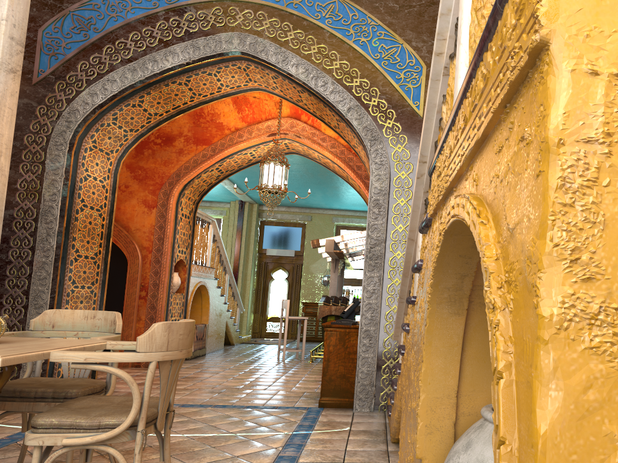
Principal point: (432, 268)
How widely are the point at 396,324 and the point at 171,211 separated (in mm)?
6129

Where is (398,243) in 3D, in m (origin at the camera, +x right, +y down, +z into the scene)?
(-0.45, -0.31, 6.55)

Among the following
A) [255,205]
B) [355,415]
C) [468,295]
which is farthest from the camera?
[255,205]

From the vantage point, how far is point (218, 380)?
26.6 ft

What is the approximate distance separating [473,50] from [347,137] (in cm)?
557

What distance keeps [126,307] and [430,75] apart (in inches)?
331

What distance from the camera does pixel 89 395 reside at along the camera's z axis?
3.19 meters

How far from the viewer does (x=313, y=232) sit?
56.7 feet

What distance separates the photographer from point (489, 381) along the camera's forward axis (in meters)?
2.22

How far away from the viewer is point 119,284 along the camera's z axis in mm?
9933

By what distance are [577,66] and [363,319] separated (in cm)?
574

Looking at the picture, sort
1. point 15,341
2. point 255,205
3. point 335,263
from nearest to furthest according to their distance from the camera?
point 15,341 → point 335,263 → point 255,205

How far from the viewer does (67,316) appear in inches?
156

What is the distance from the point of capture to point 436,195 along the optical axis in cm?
205

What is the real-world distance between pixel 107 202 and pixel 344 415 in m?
4.49

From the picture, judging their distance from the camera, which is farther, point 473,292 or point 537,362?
point 473,292

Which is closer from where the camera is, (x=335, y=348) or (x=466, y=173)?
(x=466, y=173)

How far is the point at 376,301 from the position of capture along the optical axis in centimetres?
638

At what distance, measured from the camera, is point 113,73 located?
6.22 meters

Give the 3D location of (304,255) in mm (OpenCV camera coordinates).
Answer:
(-4317, -416, 17244)

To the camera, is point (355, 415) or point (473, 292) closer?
point (473, 292)

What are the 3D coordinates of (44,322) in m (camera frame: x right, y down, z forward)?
(-2.91, 0.41, 3.86)

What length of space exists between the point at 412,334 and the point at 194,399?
464 cm
